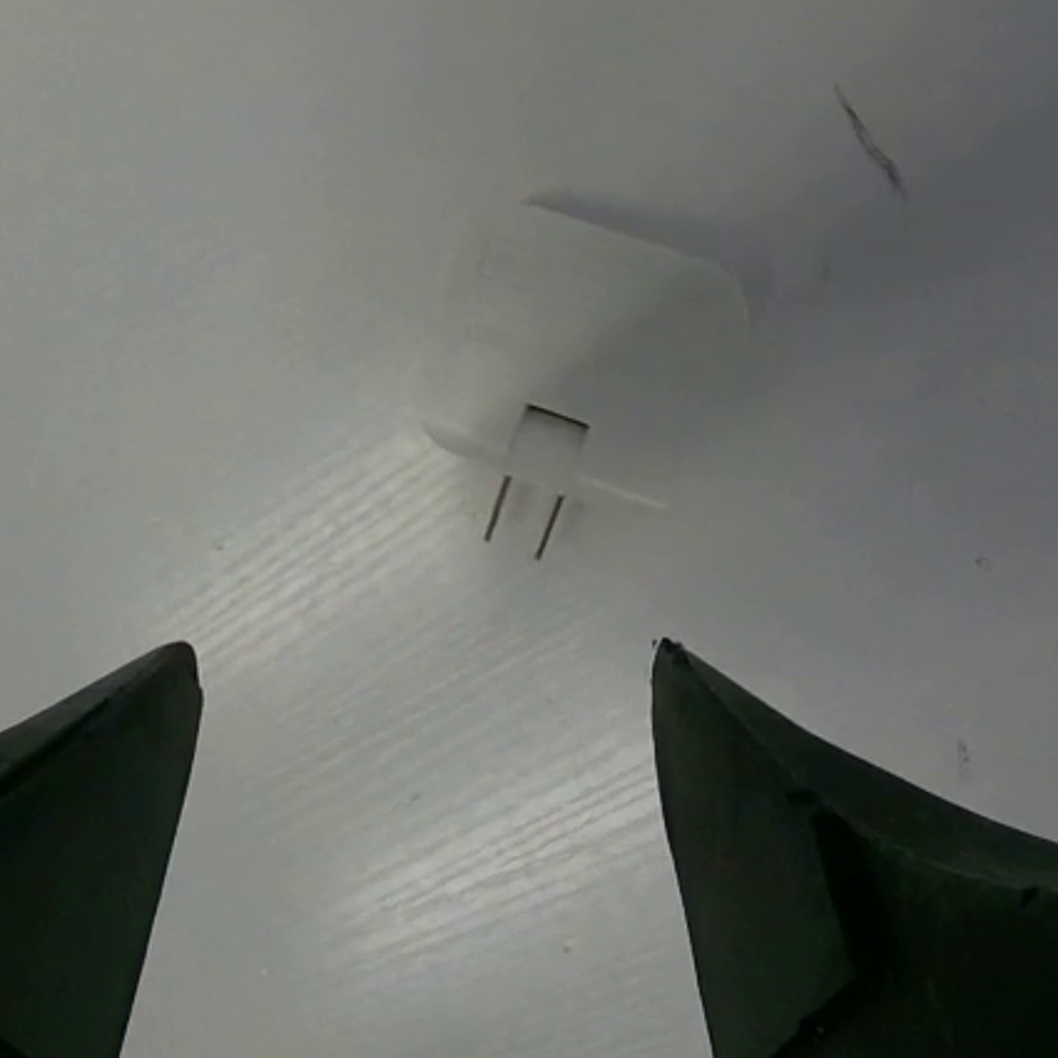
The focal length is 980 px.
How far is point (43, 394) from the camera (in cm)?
25.4
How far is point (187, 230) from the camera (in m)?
0.236
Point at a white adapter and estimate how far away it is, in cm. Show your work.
Location: (566, 382)
Endpoints: (542, 487), (626, 234)
Size in pixels = sqrt((626 - 542)**2 + (487 - 234)**2) = 267 px
Physical size ~ 5.9 cm
Depth = focal length * physical size / size in pixels = 980 * 5.9 / 267 = 21.7 cm
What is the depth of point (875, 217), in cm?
20.3
